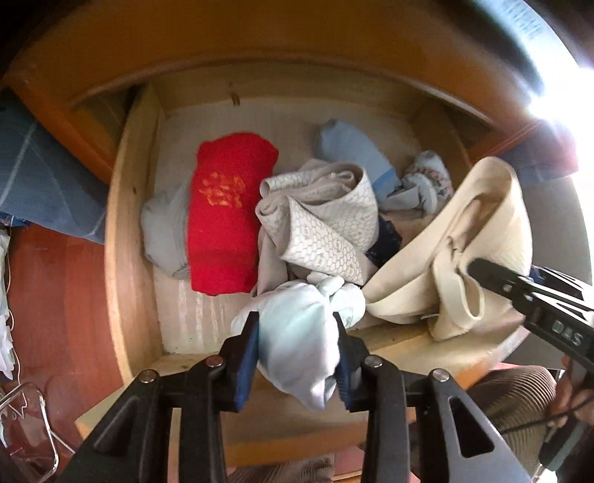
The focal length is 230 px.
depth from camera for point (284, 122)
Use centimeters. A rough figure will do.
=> 24 cm
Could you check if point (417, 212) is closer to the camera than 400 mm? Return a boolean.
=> true
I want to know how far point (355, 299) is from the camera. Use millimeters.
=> 133 mm
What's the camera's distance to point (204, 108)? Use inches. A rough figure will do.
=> 9 in
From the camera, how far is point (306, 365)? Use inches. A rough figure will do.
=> 3 in
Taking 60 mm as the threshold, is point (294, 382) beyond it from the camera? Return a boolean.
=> true
